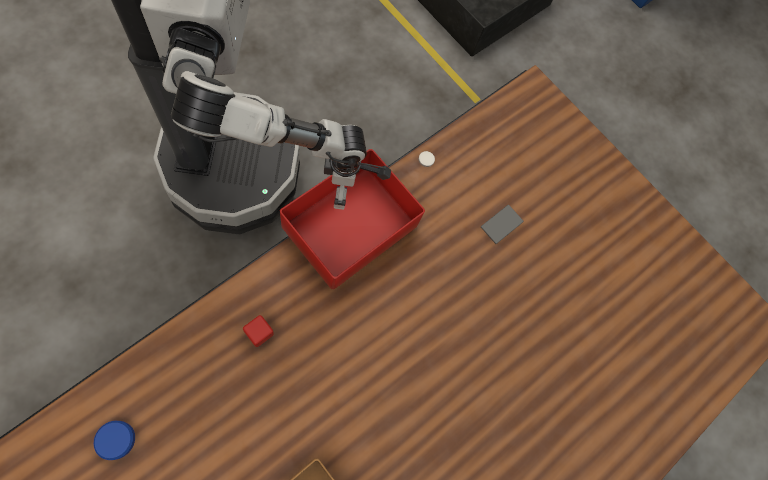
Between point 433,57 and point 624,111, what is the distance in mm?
1016

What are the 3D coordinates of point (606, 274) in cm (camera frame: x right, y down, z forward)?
(66.5, 10.3, 168.7)

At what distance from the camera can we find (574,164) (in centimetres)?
179.8

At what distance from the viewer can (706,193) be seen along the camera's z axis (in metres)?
2.786

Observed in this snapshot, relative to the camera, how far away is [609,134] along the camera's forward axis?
282.5cm

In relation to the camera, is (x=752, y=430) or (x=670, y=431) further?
(x=752, y=430)

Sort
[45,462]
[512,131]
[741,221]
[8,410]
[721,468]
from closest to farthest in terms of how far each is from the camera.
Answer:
1. [45,462]
2. [512,131]
3. [8,410]
4. [721,468]
5. [741,221]

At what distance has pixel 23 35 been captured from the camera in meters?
2.580

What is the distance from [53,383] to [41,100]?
4.071 feet

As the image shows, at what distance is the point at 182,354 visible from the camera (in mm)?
1455

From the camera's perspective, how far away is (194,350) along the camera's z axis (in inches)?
57.55

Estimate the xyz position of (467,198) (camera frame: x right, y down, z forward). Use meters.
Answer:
(0.253, -0.126, 1.709)

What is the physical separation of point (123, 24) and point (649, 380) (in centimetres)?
171.3

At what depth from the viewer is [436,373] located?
152.4cm

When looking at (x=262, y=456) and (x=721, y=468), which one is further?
(x=721, y=468)

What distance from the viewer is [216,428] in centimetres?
140.8

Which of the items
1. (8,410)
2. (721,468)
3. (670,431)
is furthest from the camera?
(721,468)

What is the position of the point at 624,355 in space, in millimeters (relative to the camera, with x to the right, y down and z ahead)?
(687, 330, 1611)

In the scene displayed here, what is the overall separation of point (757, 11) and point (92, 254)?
3.726 m

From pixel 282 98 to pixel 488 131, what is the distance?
1.218m

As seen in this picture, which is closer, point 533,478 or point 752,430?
point 533,478

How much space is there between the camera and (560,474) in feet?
4.857

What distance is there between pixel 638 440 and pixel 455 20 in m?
2.090
